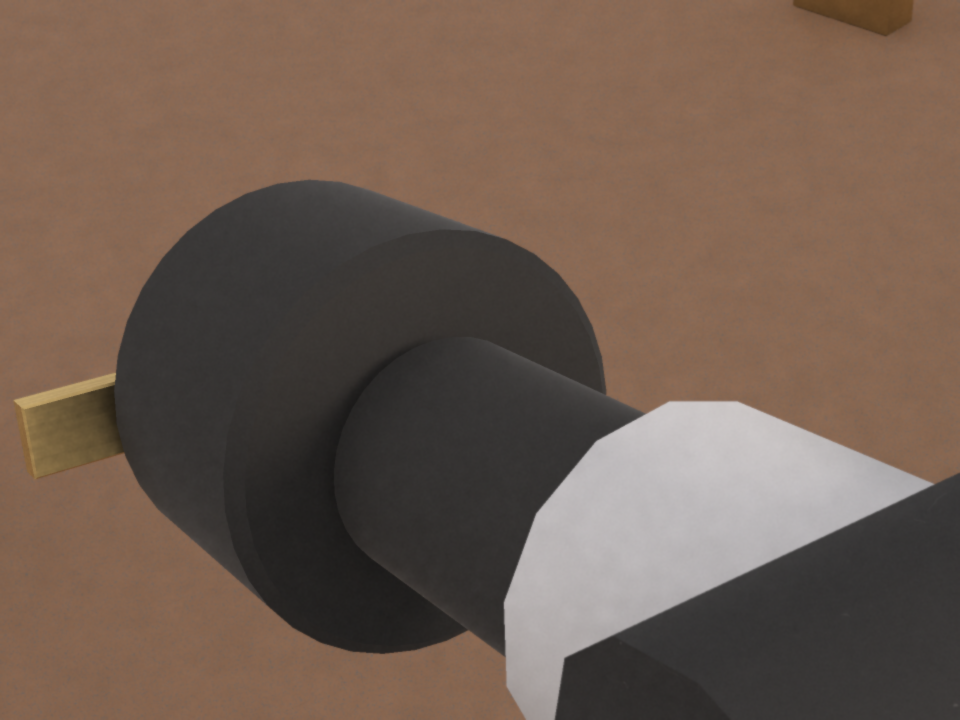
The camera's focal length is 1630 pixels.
What's farther from the viewpoint: point (833, 481) or point (660, 398)?
point (660, 398)
depth of point (571, 318)
[cm] Leave out the unit.
31.8
Let me know whether point (300, 377) is farther from the camera than 18 centimetres. (Y/N)
Y
Please tell me the depth of point (271, 304) as seen from the camera. [cm] Leave out the unit.
29.2
From the viewpoint of this shot, is point (220, 5) under 200 centimetres away? (Y/N)
N
Depth reading at point (651, 319)? [cm] Leave out the unit.
233.5
How much distance lies between point (271, 304) and point (833, 481), point to point? [cm] Leave out the unit.
11.8
